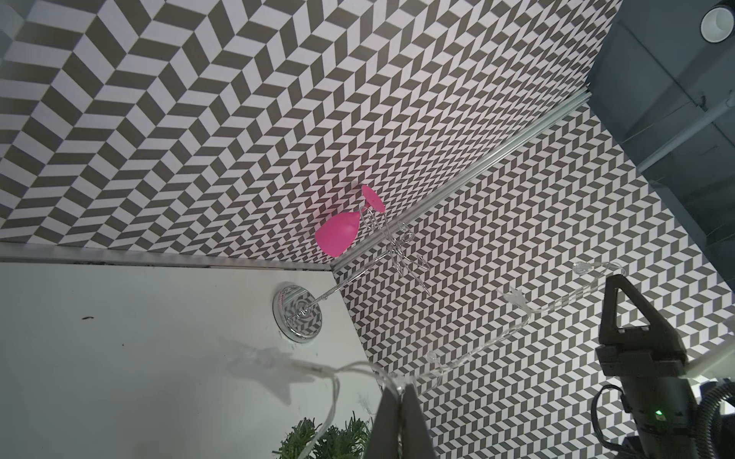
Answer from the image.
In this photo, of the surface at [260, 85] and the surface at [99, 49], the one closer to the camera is the surface at [99, 49].
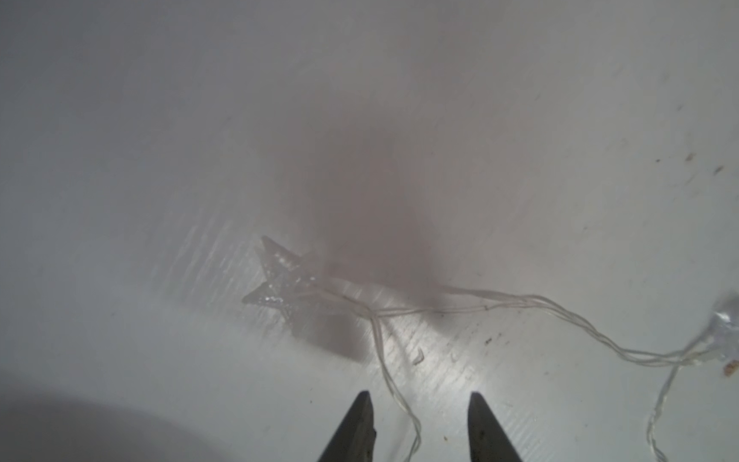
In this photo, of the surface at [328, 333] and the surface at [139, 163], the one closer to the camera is the surface at [139, 163].
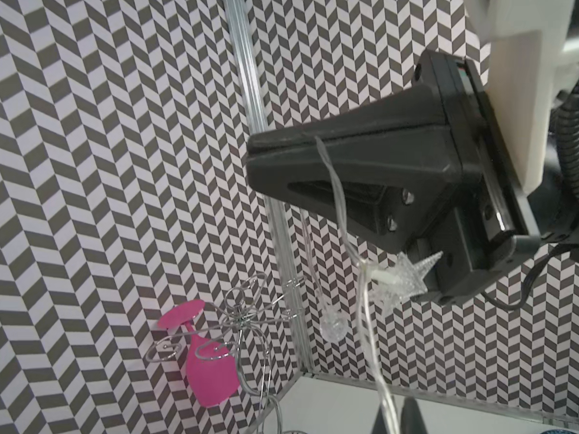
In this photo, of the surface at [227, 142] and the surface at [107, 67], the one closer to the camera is the surface at [107, 67].
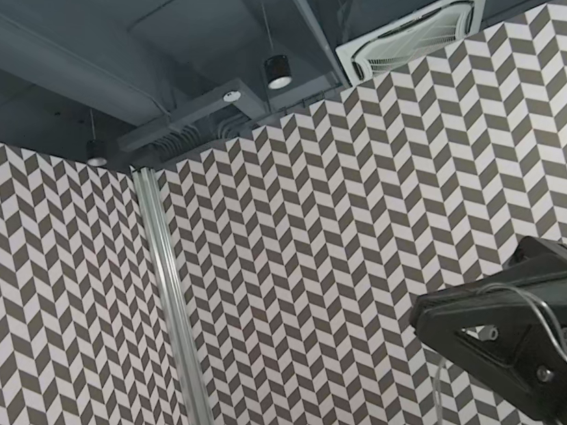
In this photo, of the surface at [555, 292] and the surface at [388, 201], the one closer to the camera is the surface at [555, 292].
